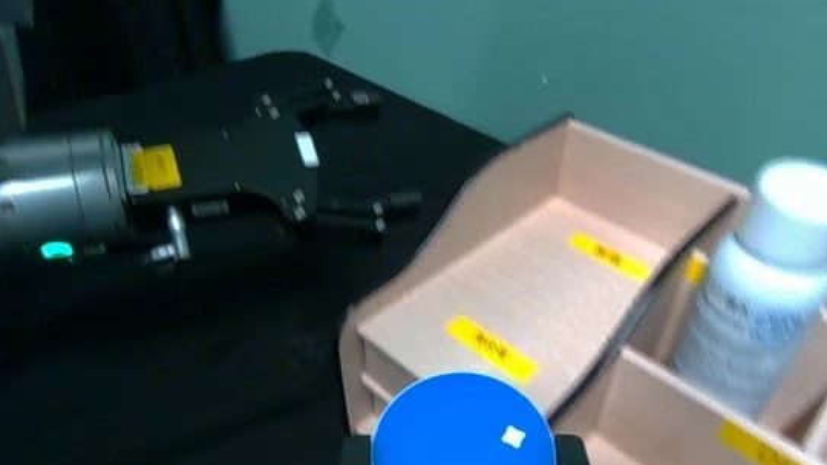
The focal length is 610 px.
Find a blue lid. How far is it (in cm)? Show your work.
Position in the image: (461, 445)
Edge pixels: (372, 460), (555, 460)
Span in pixels = 555 − 372 = 183 px
Physical span ≈ 4.6 cm
Distance from the camera = focal length × physical span / span in pixels = 610 × 4.6 / 183 = 15.3 cm
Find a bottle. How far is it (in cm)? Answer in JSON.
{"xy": [768, 285], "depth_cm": 21.6}
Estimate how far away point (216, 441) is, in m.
0.343
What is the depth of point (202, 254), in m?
0.473
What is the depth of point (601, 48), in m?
0.510
